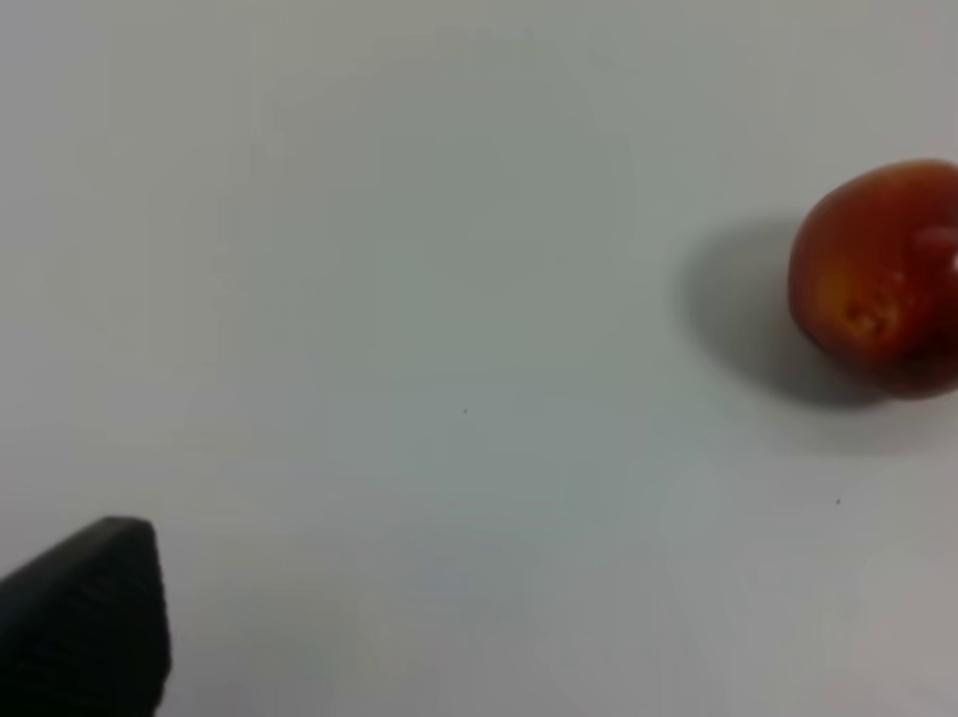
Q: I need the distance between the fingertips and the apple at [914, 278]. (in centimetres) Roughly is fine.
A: About 22 centimetres
